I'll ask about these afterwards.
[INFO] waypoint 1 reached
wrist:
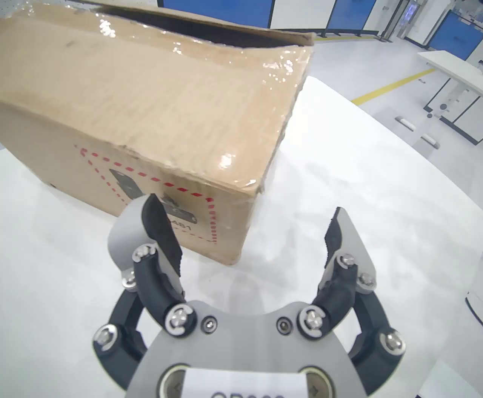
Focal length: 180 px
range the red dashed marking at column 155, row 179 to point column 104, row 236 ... 16.8 cm
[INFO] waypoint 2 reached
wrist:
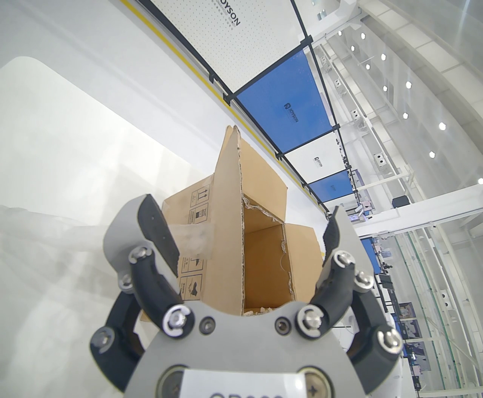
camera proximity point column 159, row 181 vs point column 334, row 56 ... point column 159, row 181
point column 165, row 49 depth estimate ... 160.0 cm
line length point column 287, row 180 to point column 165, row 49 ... 260.2 cm
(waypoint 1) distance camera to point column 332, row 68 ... 222.5 cm
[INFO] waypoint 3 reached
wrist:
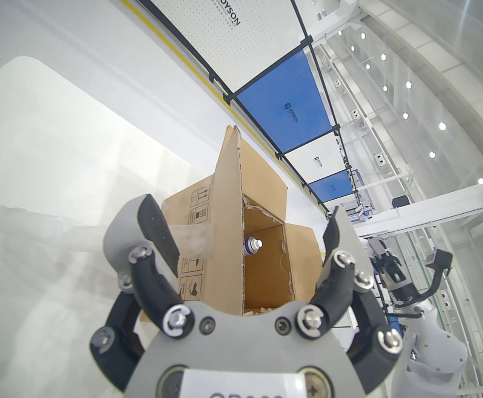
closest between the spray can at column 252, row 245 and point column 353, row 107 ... the spray can at column 252, row 245
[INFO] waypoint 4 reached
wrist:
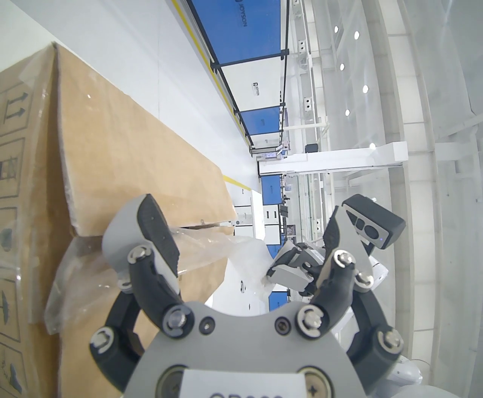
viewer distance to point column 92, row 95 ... 11.2 cm
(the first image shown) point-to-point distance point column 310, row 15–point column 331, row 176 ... 354.9 cm
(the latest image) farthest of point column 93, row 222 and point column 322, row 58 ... point column 322, row 58
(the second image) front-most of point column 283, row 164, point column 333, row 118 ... point column 333, row 118
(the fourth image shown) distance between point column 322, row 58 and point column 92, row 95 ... 767.3 cm
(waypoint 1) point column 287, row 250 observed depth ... 24.3 cm
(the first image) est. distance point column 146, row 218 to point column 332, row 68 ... 295.3 cm
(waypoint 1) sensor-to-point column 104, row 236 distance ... 21.8 cm
